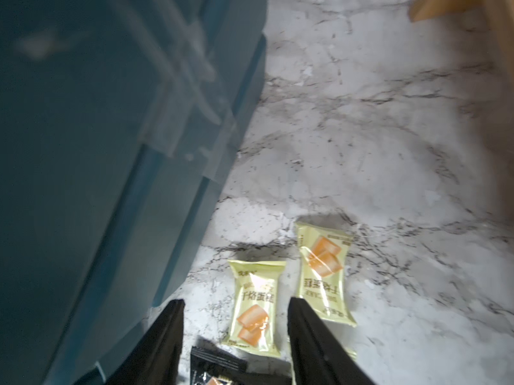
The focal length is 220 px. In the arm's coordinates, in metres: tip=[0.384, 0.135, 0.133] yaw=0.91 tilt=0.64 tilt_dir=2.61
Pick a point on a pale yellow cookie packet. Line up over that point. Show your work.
Pale yellow cookie packet: at (252, 329)
Spot straight below the gripper: (243, 271)
Offset right in the picture: about 0.008 m
Offset up in the picture: about -0.047 m
Picture right, in the arm's axes = (cos(yaw), sin(yaw)) = (cos(0.91), sin(0.91)) = (0.614, 0.790)
Picture up, in the arm's axes = (-sin(yaw), cos(yaw)) = (-0.790, 0.614)
Move = offset right * picture right + offset up * picture up = 0.008 * (0.614, 0.790) + (-0.047) * (-0.790, 0.614) = (0.042, -0.023) m
New position = tip + move = (0.384, 0.135) + (0.042, -0.023) = (0.426, 0.112) m
Length of the move = sqrt(0.042^2 + (-0.023)^2) = 0.048 m
Lined up already (within 0.02 m)? 0.048 >= 0.02, so no
